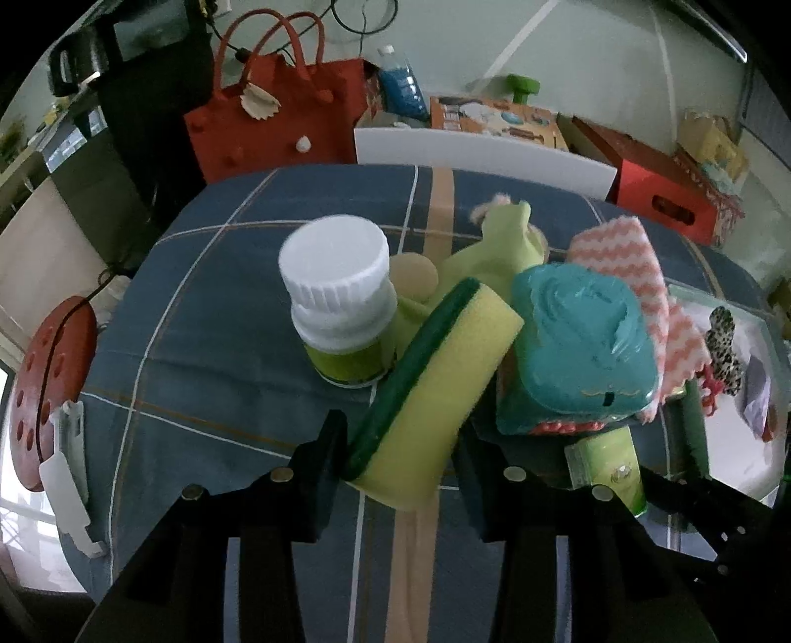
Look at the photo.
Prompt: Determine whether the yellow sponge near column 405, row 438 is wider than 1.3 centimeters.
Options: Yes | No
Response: Yes

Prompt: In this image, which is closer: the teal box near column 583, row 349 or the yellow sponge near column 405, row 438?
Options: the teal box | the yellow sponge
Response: the yellow sponge

